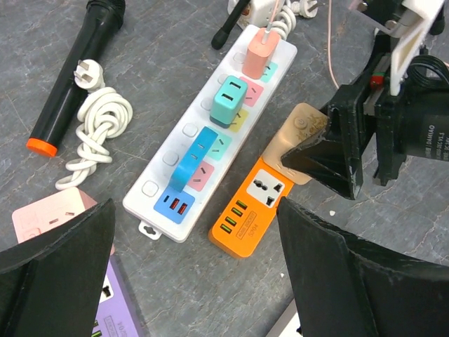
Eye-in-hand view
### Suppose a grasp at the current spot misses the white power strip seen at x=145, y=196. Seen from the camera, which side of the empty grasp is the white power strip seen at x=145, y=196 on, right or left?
left

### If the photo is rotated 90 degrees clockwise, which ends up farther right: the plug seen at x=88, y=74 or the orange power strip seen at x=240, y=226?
the plug

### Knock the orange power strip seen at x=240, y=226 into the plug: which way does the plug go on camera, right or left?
left

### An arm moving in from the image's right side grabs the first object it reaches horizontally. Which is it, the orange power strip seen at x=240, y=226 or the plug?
the orange power strip

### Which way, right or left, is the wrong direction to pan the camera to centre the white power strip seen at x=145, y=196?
right

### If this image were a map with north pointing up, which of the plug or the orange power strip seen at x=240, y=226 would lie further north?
the plug

